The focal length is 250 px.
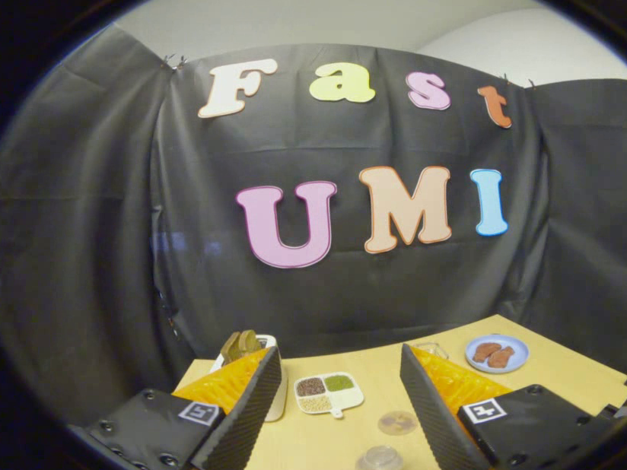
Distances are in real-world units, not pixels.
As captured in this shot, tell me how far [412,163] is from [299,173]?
15.03 inches

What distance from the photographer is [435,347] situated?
23.79 inches

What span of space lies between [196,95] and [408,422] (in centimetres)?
128.0

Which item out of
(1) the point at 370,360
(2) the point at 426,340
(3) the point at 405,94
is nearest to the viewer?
(1) the point at 370,360

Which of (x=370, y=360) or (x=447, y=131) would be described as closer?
(x=370, y=360)

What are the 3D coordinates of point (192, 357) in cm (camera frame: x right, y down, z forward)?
(-46.5, 49.7, 73.4)

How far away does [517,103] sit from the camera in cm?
77.6

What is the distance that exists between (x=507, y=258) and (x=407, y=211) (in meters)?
0.52

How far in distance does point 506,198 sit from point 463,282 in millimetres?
463

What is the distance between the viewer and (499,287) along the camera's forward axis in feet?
2.60

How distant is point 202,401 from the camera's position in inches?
2.87

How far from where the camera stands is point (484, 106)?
30.50 inches

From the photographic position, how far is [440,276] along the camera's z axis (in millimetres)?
803

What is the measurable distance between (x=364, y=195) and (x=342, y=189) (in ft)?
0.24

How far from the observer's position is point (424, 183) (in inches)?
30.55

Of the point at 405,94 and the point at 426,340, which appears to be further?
the point at 405,94

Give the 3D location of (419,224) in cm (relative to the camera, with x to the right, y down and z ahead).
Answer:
(35.6, -4.4, 78.8)

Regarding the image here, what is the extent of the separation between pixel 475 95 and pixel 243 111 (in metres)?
0.98

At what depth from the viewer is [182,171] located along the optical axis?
2.426ft

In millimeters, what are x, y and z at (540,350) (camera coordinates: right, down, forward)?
(658, 385, 418)

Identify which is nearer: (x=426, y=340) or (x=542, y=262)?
(x=426, y=340)

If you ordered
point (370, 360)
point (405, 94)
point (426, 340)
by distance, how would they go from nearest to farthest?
1. point (370, 360)
2. point (426, 340)
3. point (405, 94)

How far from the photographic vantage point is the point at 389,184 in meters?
0.77
